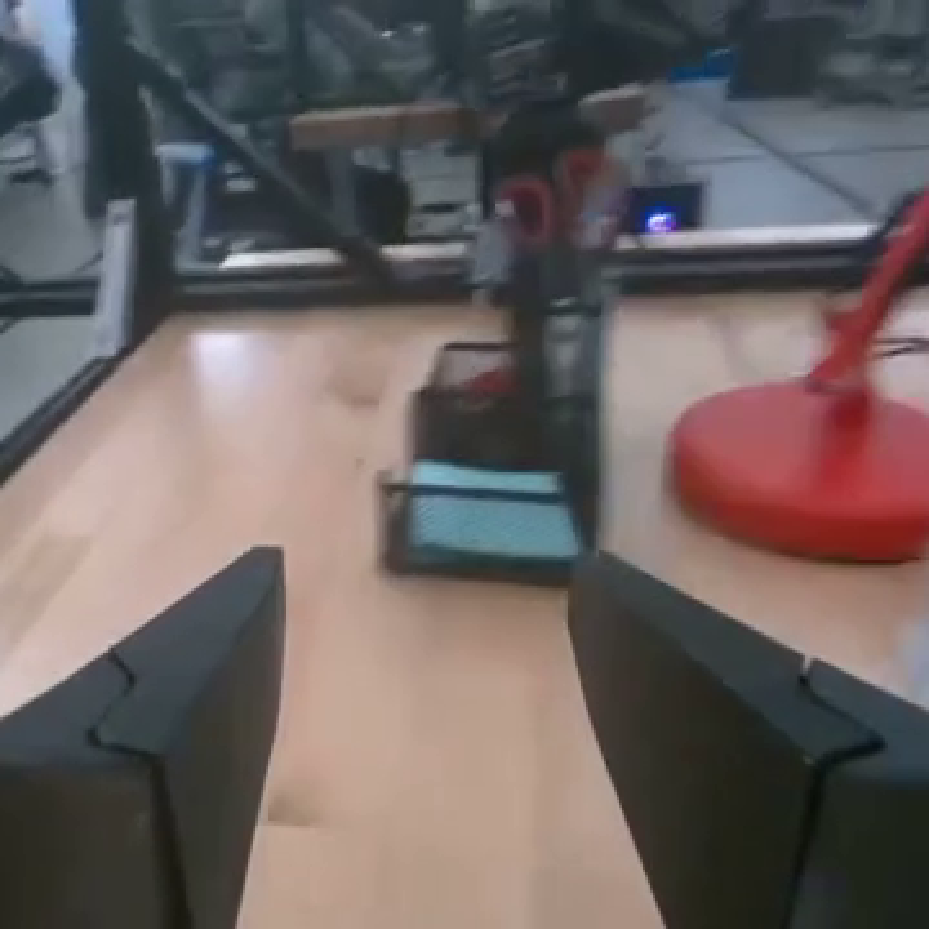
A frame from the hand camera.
**what sideways move puts the gripper in line with the organizer at pixel column 522, row 411?**
8.4 cm to the right

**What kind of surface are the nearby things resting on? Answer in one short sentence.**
They are resting on a light wooden tabletop.

**How far in the gripper's pointing direction does the organizer at pixel column 522, row 411 lie beyond the fingertips?**
35.5 cm

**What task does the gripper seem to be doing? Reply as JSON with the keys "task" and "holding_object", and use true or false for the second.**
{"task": "unclear, but the open gripper is facing a black mesh holder", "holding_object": false}

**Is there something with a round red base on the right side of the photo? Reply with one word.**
Yes

